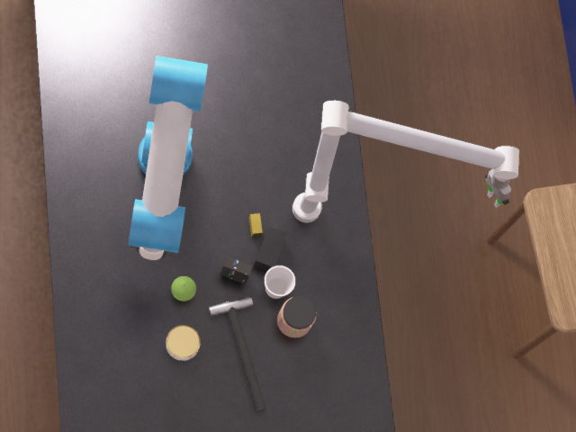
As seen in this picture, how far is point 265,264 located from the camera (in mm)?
3903

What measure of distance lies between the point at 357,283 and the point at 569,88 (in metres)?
1.553

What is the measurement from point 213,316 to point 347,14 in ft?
5.270

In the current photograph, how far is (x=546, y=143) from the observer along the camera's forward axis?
16.784 feet

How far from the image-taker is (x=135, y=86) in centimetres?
405.2

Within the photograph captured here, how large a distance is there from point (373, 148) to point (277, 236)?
1173mm

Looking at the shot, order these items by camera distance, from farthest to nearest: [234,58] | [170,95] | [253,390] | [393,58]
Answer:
[393,58] > [234,58] > [253,390] > [170,95]

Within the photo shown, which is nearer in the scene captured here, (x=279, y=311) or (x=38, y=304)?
(x=279, y=311)

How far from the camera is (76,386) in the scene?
12.477ft

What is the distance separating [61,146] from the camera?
3.977 m

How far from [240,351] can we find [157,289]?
0.866 feet

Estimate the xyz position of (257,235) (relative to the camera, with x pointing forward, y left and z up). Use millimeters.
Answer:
(3966, 78, -50)

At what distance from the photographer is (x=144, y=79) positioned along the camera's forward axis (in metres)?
4.061

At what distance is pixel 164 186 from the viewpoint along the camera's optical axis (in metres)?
3.441

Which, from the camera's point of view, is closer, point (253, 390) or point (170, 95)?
point (170, 95)

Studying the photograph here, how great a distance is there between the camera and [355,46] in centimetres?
512.5

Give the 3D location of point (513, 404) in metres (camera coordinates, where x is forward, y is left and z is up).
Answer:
(4.841, -0.708, -0.592)
